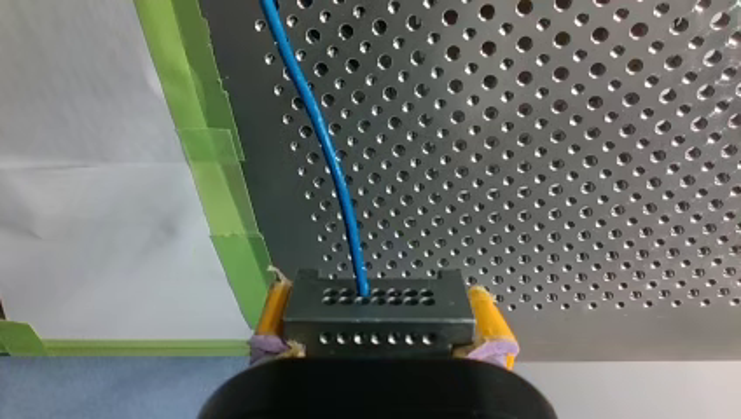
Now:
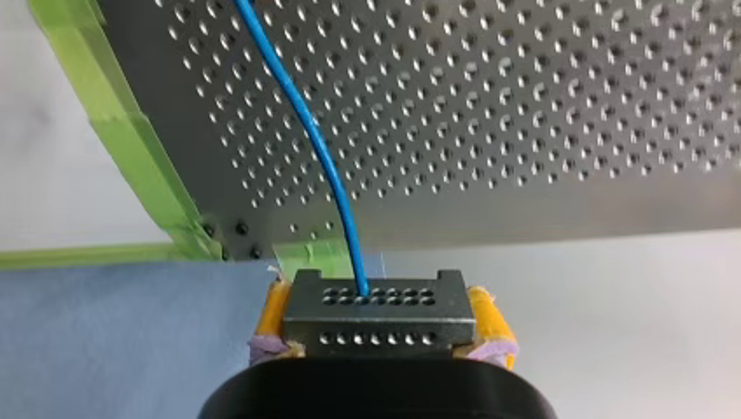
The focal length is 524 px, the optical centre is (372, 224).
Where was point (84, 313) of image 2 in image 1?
[154, 398]
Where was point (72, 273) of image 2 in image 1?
[150, 360]
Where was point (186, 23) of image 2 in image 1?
[312, 165]
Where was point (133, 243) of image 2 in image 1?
[221, 338]
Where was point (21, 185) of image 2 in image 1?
[132, 284]
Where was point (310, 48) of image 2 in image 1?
[414, 187]
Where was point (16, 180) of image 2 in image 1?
[128, 280]
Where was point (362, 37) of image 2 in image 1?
[460, 181]
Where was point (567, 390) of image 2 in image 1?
out of view
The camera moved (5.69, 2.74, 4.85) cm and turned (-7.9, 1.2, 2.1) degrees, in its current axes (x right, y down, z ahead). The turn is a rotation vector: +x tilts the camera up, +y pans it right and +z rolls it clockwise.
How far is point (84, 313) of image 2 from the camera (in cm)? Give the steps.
Match in image 1: (154, 398)
Lens distortion: small
Corrected for the turn = (154, 398) rotated by (7.9, -1.2, -2.1) degrees = (154, 330)
Parallax in x = 154 - 84 = 70 px
Pixels from centre = 154 - 372 = -218 px
Depth = (focal length * move right - pixels from centre * move ahead) / parallax = (524 * 5.69 - (-218) * 4.85) / 70 = (2981.56 - (-1057.3)) / 70 = 4038.86 / 70 = 57.7 cm
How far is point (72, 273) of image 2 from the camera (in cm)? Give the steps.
Match in image 1: (150, 360)
Lens distortion: small
Corrected for the turn = (150, 360) rotated by (7.9, -1.2, -2.1) degrees = (147, 294)
Parallax in x = 147 - 72 = 75 px
Pixels from centre = 147 - 372 = -225 px
Depth = (focal length * move right - pixels from centre * move ahead) / parallax = (524 * 5.69 - (-225) * 4.85) / 75 = (2981.56 - (-1091.25)) / 75 = 4072.81 / 75 = 54.3 cm
